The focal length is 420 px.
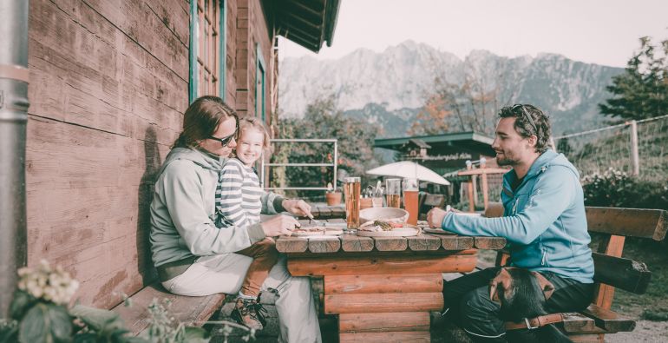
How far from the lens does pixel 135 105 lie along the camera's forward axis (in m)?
2.05

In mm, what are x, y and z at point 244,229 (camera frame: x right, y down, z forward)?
(-432, 279, 2002)

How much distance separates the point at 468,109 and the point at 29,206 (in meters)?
40.7

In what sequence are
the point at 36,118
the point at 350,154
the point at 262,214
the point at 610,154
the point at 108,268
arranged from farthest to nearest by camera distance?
1. the point at 350,154
2. the point at 610,154
3. the point at 262,214
4. the point at 108,268
5. the point at 36,118

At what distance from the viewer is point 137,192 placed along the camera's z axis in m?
2.12

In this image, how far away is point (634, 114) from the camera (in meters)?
25.8

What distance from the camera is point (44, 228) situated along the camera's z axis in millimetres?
1322

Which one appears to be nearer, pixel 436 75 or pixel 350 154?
pixel 350 154

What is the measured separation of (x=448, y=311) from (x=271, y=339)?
4.27ft

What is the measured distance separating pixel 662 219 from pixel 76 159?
2610 millimetres

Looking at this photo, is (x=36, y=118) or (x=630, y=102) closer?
(x=36, y=118)

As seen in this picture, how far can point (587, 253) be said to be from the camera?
216 cm

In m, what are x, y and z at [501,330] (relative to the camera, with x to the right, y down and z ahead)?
(0.85, 0.80, 2.11)

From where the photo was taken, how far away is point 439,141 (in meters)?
16.6

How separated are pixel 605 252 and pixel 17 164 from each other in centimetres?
270

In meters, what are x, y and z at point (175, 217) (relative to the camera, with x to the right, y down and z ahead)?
(-0.74, 0.22, 1.95)

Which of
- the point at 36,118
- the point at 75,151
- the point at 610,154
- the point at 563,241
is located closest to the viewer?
the point at 36,118

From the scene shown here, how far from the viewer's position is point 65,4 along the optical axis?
141cm

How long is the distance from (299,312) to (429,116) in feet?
122

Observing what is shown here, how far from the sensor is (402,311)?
7.49 feet

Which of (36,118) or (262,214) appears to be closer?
(36,118)

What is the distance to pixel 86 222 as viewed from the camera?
1.60m

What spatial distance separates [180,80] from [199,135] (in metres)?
0.76
